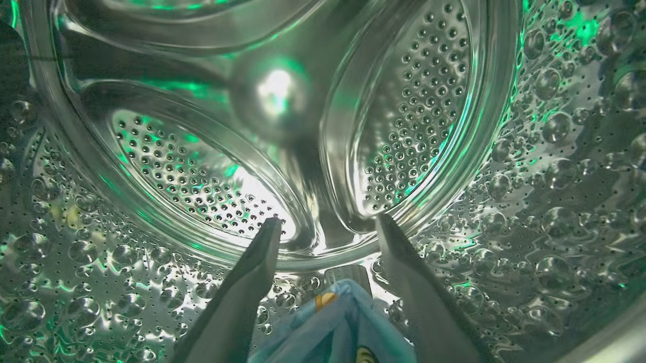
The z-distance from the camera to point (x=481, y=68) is 8.5 inches.
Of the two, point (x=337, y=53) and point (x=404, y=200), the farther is point (x=404, y=200).
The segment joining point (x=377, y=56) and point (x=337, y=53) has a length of 1.5 inches.
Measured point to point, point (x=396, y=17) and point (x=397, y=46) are 0.9 inches apart.
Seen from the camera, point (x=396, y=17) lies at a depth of 8.4 inches.
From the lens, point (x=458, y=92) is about 9.0 inches away.
